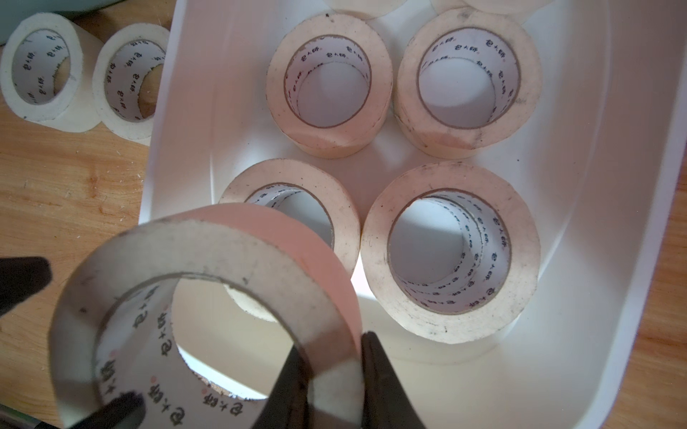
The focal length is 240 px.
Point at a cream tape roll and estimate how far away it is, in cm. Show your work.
Position in the image: (332, 42)
Edges: (267, 77), (391, 93)
Span in the image = √((391 − 267)² + (93 − 77)²) = 125 px
Real span ≈ 11.5 cm
Distance from the camera = focal length × real span / span in the image = 240 × 11.5 / 125 = 22.1 cm
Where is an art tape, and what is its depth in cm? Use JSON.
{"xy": [132, 54], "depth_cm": 26.4}
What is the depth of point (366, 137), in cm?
21.8
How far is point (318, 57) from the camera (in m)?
0.242
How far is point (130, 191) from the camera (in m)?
0.287
